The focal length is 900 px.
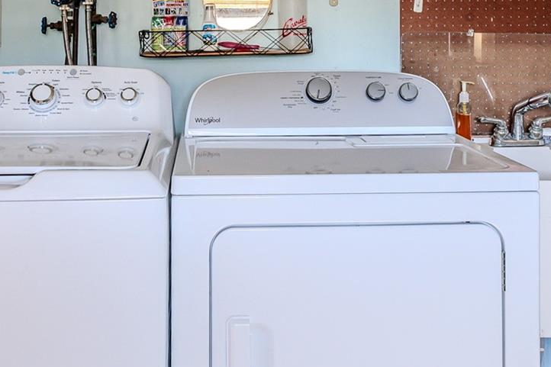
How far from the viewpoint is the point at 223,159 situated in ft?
6.44

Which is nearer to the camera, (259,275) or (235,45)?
(259,275)

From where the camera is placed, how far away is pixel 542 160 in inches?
105

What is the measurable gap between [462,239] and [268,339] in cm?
43

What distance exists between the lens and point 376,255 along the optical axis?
1758mm

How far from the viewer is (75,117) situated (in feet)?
7.40

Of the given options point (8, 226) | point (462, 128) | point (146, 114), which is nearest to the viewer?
point (8, 226)

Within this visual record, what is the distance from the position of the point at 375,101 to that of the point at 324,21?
0.50 metres

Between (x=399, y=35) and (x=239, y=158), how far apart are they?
100 centimetres

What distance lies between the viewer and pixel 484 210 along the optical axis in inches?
70.0

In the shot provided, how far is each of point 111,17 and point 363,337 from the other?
136 cm

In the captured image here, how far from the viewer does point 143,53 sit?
2.66 metres

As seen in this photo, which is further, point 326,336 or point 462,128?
point 462,128

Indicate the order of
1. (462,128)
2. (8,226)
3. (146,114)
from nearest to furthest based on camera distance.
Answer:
(8,226) < (146,114) < (462,128)

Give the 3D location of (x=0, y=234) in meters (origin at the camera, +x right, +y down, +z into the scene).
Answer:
(-0.52, 0.10, 1.67)

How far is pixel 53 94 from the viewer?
2256 millimetres

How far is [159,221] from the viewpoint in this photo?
169 cm

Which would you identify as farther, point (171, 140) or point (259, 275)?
point (171, 140)

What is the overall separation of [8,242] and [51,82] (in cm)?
71

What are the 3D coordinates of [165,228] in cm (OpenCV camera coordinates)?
(-21, 9, 170)

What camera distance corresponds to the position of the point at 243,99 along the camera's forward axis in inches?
92.5

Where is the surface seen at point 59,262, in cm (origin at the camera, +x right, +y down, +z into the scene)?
(-41, 15, 168)

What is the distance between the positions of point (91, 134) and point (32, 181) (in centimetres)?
54
